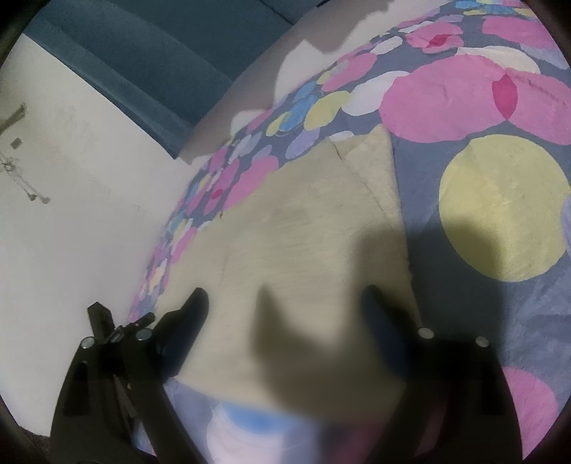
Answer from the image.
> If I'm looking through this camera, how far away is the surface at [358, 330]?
approx. 0.107 m
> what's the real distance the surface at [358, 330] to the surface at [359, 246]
approx. 0.054 m
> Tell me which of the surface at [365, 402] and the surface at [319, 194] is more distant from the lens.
the surface at [319, 194]
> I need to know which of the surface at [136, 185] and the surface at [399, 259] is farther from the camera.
the surface at [136, 185]
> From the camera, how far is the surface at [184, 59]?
approx. 0.441 m
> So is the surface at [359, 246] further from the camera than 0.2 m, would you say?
no
